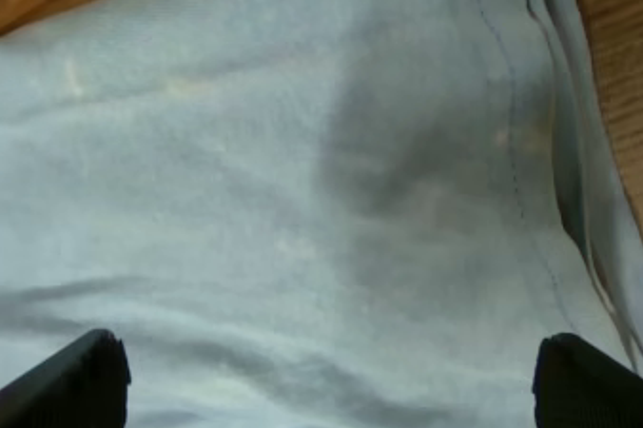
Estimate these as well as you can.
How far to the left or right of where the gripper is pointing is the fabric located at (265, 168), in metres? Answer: 0.019 metres left
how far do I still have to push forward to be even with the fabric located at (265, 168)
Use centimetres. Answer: about 9.1 centimetres
